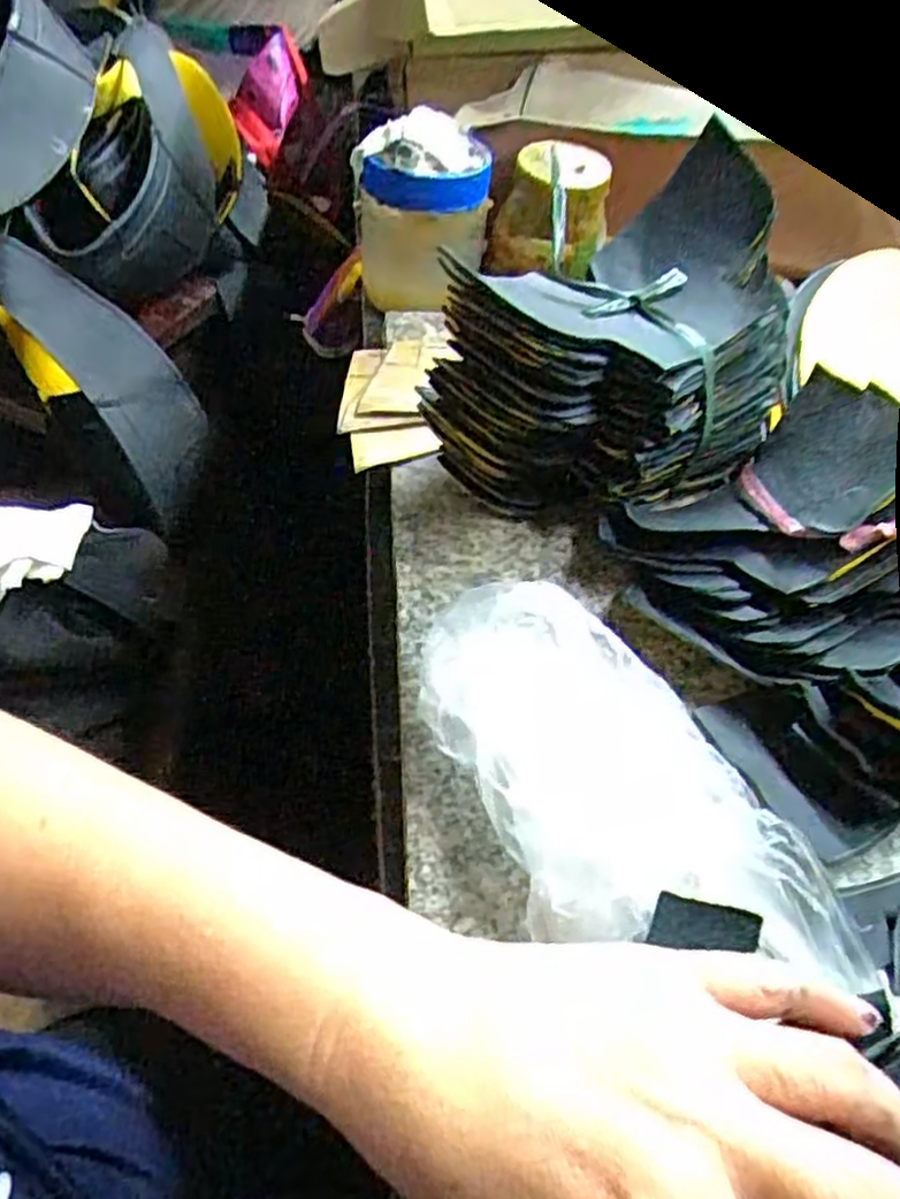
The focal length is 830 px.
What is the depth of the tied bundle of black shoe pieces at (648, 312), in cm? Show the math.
Endpoints: (710, 119), (710, 490)
Actual size: about 16.6 cm
Apparent size = 490 - 119 = 371 px
Distance = focal length * actual size / apparent size = 830 * 16.6 / 371 = 37.1 cm
